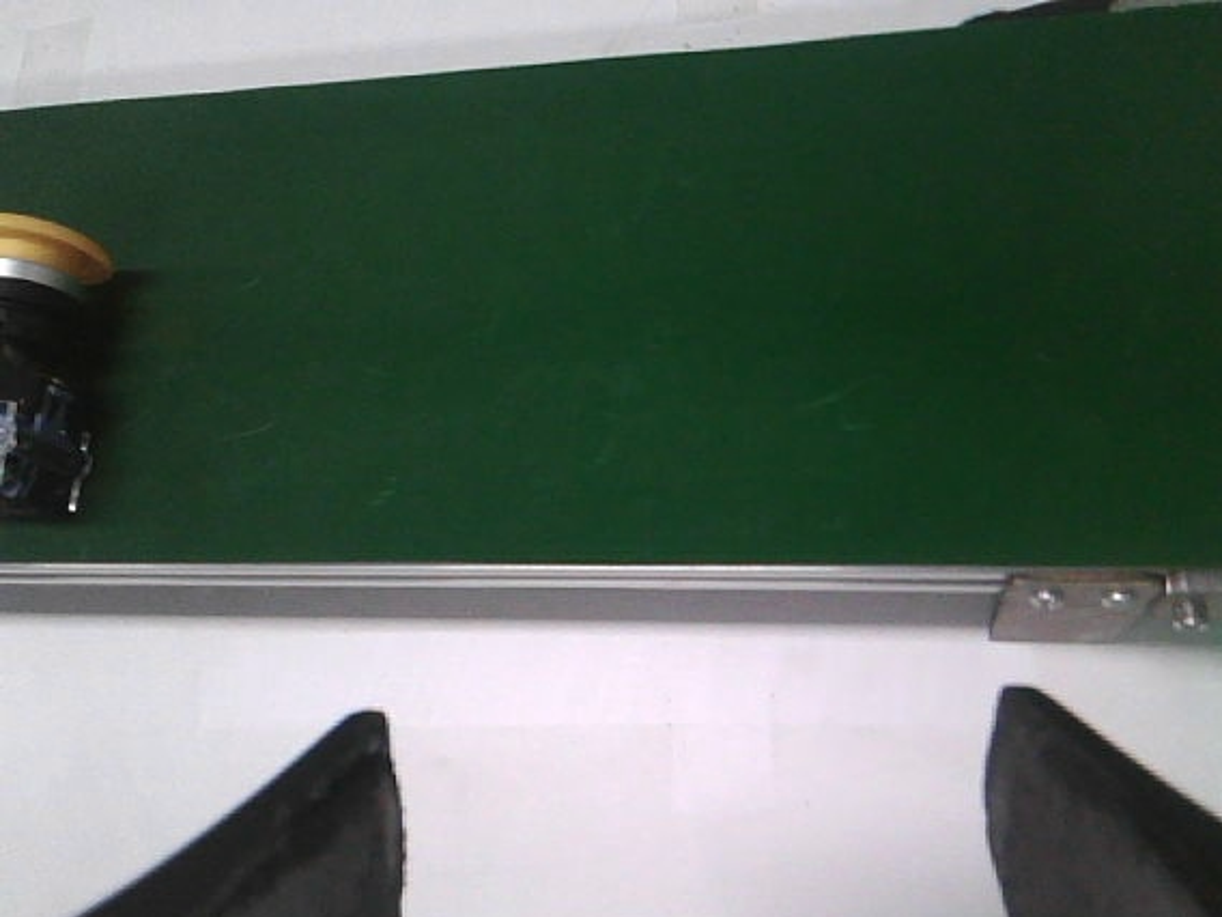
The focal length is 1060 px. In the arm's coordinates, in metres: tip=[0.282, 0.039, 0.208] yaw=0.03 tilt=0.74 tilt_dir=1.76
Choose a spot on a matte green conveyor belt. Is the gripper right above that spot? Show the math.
Matte green conveyor belt: pixel (1016, 291)
Where the gripper would land: (811, 856)
Gap right in the picture ≈ 0.063 m
Gap up in the picture ≈ 0.129 m
Picture right, in the arm's axes = (cos(yaw), sin(yaw)) = (cos(0.03), sin(0.03)) = (1.000, 0.030)
Picture up, in the arm's axes = (-sin(yaw), cos(yaw)) = (-0.030, 1.000)
Move = gap right × picture right + gap up × picture up = 0.063 × (1.000, 0.030) + 0.129 × (-0.030, 1.000) = (0.059, 0.131) m
New position = tip + move = (0.282, 0.039) + (0.059, 0.131) = (0.341, 0.170) m
Length of the move = √(0.059² + 0.131²) = 0.144 m
Lined up (within 0.02 m)? 0.144 ≥ 0.02, so no
